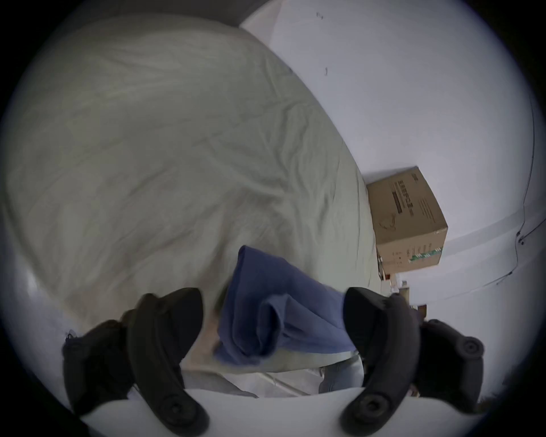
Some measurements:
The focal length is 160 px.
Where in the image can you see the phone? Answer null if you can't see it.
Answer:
null
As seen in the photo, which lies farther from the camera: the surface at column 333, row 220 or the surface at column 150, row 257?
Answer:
The surface at column 333, row 220
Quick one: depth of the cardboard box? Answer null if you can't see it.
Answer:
79.8 cm
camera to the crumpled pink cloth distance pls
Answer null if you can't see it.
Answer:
null
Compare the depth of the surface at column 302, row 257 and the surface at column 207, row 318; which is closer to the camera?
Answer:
The surface at column 207, row 318
